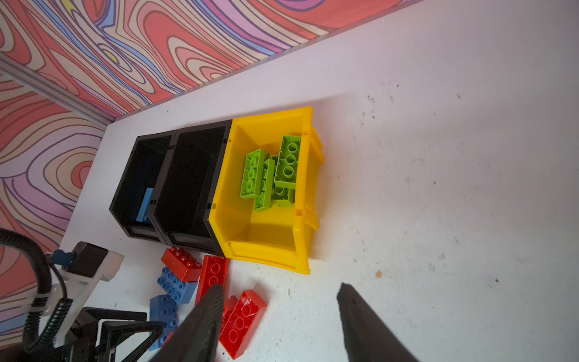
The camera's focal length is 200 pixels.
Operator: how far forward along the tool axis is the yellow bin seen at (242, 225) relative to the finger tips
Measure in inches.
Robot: 6.8 inches.
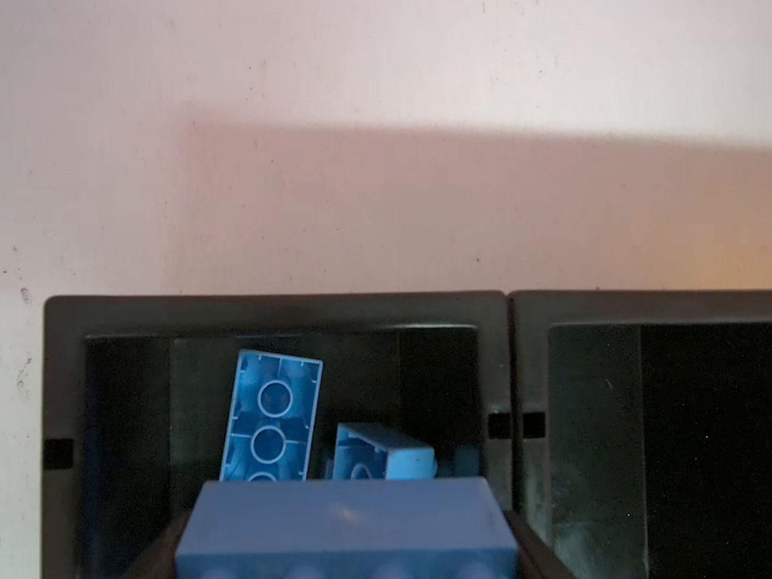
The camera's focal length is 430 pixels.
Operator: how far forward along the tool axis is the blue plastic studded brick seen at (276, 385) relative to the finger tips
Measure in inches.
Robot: 2.9 inches.
